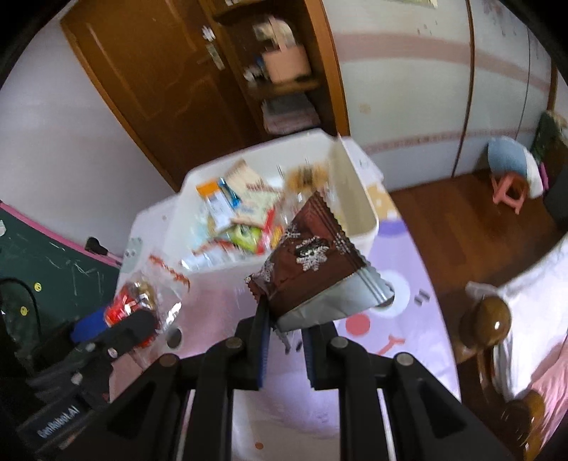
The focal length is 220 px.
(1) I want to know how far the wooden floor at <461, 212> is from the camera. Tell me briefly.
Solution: Roughly 95.3 centimetres from the viewpoint.
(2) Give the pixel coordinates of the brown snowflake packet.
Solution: <312, 262>
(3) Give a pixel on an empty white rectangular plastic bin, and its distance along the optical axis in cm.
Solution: There isn't an empty white rectangular plastic bin in this view.
